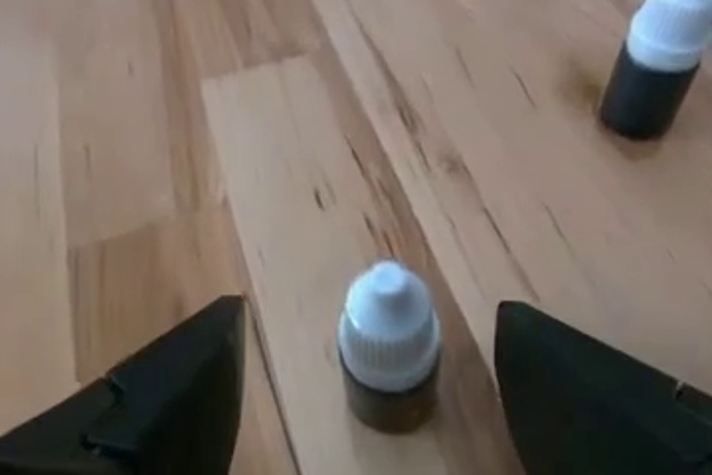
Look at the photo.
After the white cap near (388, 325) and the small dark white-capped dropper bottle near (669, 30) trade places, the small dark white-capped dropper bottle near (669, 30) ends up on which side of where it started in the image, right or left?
left
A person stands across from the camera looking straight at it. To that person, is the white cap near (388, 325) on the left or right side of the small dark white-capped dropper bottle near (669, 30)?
right
